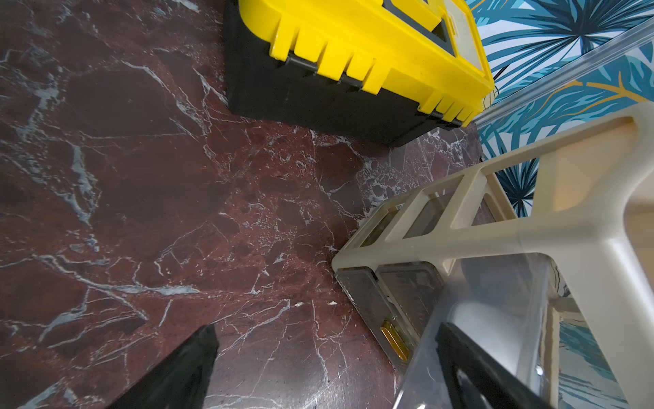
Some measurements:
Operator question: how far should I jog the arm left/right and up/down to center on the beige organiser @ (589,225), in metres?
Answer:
Go 0.136m right and 0.025m up.
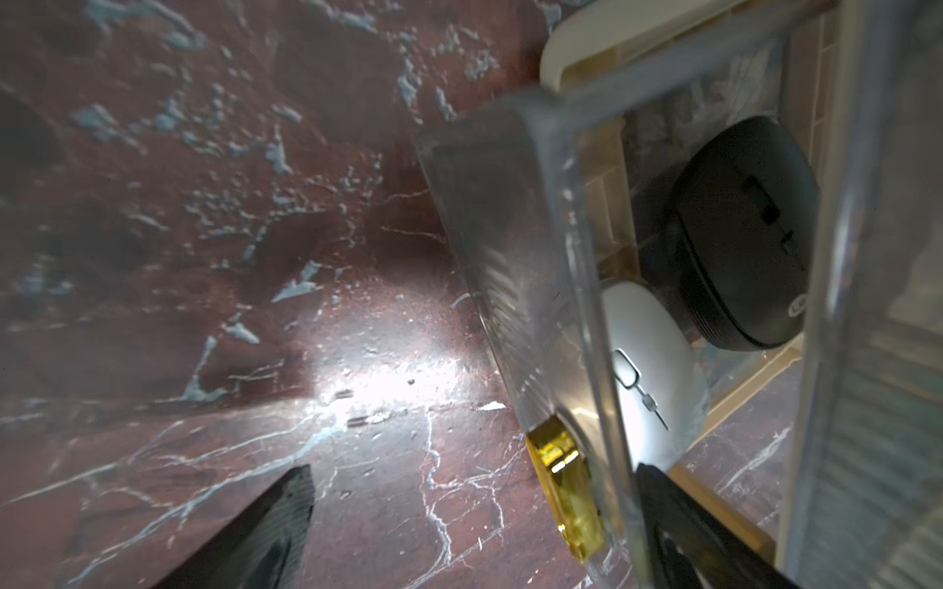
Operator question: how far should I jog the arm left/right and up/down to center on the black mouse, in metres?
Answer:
Go 0.107m right and 0.063m up.
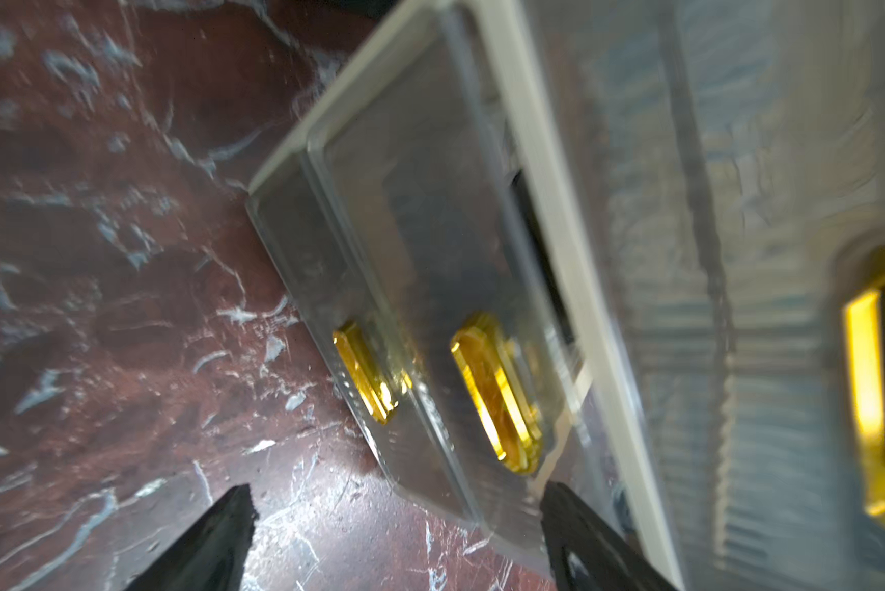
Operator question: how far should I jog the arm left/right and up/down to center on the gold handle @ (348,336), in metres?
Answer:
Go 0.021m left and 0.009m up.
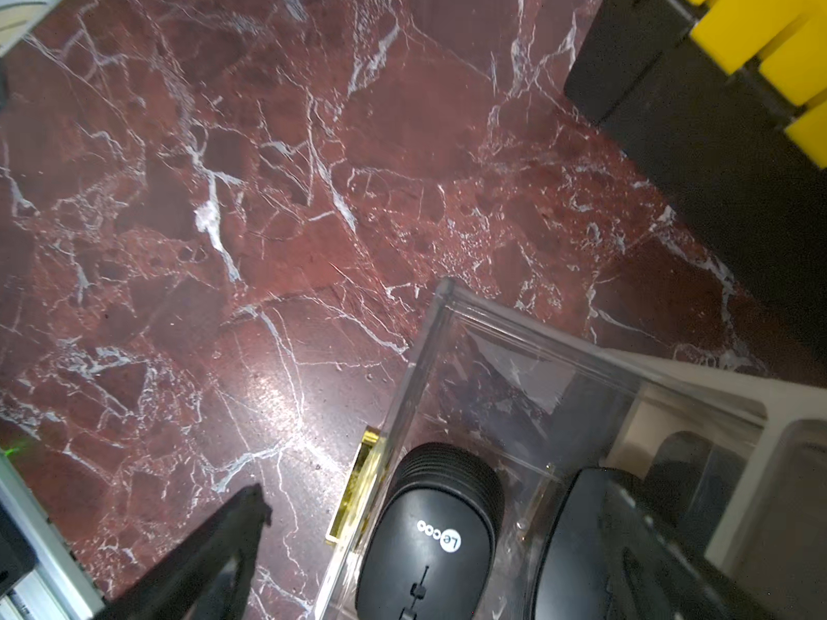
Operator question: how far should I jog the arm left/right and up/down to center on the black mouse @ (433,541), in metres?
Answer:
Go 0.001m right and 0.085m down.
